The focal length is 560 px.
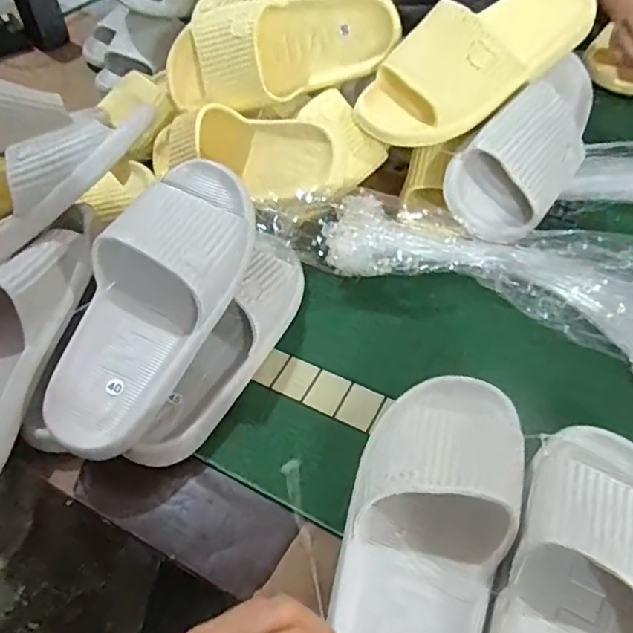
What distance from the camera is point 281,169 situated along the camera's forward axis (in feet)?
1.945

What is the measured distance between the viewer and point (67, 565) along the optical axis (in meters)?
0.638

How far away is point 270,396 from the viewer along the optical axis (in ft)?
1.573

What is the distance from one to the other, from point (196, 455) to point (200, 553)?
7.5 centimetres

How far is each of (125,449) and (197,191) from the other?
233mm

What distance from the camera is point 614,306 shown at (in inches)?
19.20

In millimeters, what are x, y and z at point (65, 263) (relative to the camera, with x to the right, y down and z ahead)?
(-211, -44, 465)

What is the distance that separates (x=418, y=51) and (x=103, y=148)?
0.319 meters

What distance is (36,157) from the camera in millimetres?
456

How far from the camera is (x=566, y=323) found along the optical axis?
1.675 feet

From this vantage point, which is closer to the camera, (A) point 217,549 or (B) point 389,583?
(B) point 389,583

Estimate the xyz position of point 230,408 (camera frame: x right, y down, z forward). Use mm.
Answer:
(-73, 78, 468)

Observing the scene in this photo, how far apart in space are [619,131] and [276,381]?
56.0 centimetres

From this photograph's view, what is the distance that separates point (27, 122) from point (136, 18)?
288 millimetres

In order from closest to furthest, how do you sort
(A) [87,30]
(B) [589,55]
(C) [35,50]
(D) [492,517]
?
(D) [492,517]
(B) [589,55]
(C) [35,50]
(A) [87,30]

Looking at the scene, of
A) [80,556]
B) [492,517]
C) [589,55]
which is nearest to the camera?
[492,517]

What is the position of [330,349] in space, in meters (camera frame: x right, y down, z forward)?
(0.013, 0.031, 0.521)

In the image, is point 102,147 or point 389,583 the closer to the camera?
point 389,583

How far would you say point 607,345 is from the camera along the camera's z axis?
491 mm

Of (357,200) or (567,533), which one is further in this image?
(357,200)

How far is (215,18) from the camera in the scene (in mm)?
594

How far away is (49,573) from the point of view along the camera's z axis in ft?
2.043
